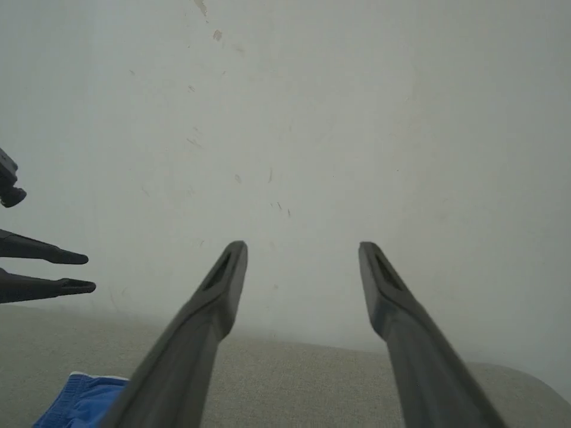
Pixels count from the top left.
camera range to the spot at [459, 242] = 18.9 inches.
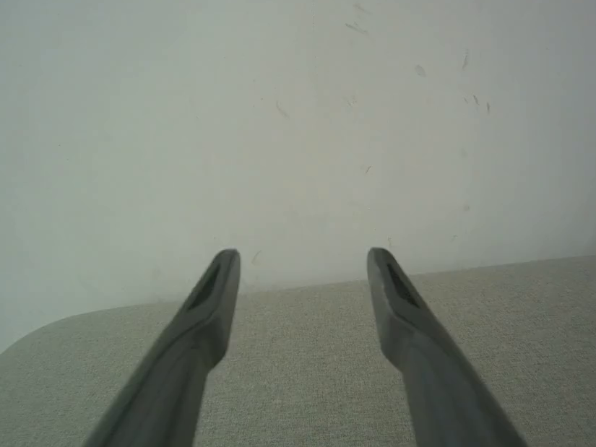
camera range to the spot at [84, 38] = 17.9 inches.
